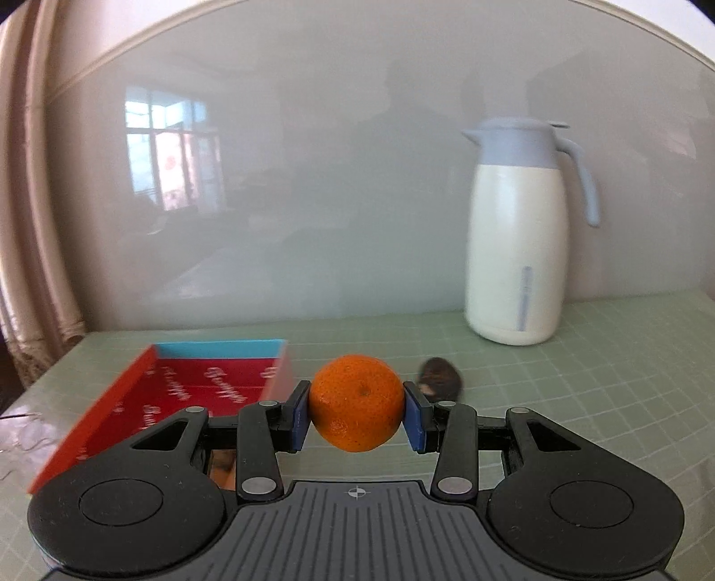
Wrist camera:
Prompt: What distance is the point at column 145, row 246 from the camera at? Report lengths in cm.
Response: It's about 52 centimeters away.

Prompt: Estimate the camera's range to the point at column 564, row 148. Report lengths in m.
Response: The depth is 0.31 meters.

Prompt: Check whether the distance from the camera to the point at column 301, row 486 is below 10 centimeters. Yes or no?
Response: Yes.

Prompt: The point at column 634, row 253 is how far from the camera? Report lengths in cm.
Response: Looks like 45 centimeters.

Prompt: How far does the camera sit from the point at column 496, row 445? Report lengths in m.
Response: The depth is 0.09 meters.

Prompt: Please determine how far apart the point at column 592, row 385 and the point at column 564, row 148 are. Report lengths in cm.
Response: I get 28 centimeters.

